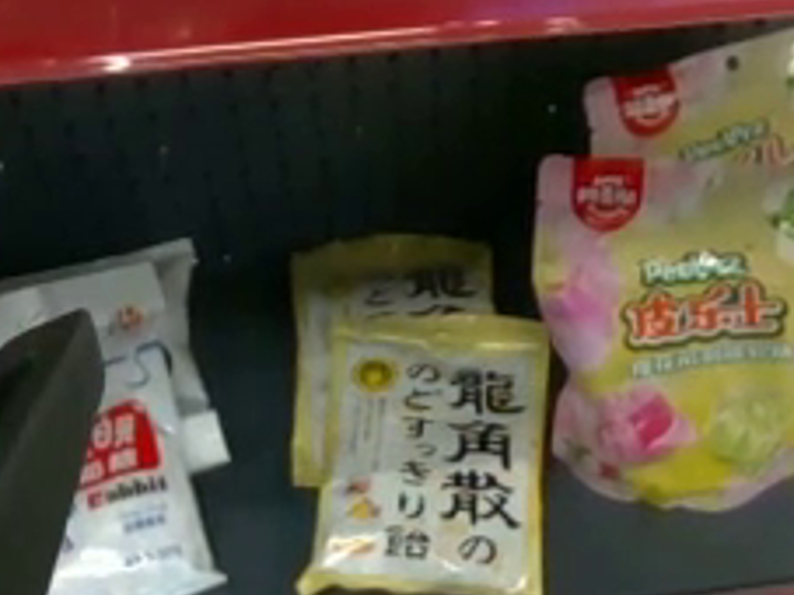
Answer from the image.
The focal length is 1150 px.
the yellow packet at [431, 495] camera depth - 64 centimetres.
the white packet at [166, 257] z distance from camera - 75 centimetres.
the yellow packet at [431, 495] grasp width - 12 centimetres.
